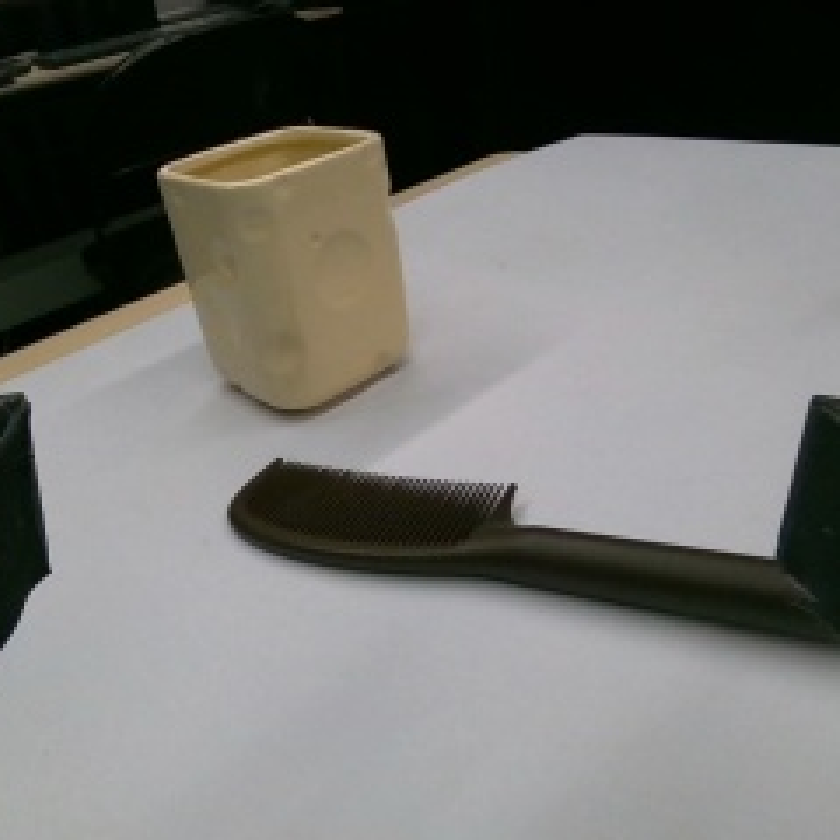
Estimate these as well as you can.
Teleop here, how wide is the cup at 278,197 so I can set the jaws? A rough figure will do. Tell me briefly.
Probably around 0.10 m.
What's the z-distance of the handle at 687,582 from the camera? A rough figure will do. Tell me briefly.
Maybe 0.21 m.
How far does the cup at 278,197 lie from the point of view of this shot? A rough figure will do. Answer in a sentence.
It's roughly 0.30 m from the lens.
